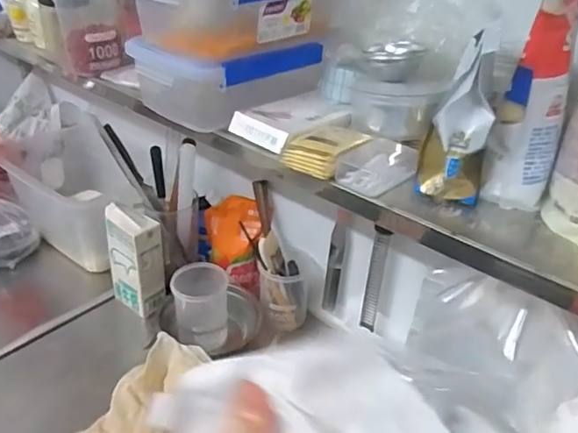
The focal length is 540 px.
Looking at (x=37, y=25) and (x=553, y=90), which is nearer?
(x=553, y=90)

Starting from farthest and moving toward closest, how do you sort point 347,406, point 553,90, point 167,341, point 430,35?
point 167,341 → point 430,35 → point 553,90 → point 347,406

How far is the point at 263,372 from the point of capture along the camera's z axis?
12.78 inches

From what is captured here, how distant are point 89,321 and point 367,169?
0.684 meters

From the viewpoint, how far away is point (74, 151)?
1303mm

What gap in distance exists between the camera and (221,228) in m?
1.062

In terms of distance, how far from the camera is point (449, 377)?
79.4cm

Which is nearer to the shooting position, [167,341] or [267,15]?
[267,15]

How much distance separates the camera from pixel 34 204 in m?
1.168

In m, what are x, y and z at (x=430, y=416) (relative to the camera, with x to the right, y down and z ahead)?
(0.086, 0.123, 0.336)

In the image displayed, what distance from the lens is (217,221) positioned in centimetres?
106.0

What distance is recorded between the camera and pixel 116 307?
1.081 m

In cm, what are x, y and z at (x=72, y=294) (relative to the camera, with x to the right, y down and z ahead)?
(-47.5, 17.2, 118.2)

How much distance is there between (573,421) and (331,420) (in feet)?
1.786

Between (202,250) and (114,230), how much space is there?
0.195 metres

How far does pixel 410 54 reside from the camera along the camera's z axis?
0.636 metres

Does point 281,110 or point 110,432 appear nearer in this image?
point 281,110

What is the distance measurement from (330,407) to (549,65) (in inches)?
14.05

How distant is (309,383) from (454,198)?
30.8 centimetres

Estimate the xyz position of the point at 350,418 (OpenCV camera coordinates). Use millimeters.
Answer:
(37, 121, 326)

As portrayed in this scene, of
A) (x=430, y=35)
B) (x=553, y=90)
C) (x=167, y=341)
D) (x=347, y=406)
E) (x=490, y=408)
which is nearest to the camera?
(x=347, y=406)

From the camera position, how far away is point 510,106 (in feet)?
1.707

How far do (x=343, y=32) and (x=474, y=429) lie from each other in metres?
0.521
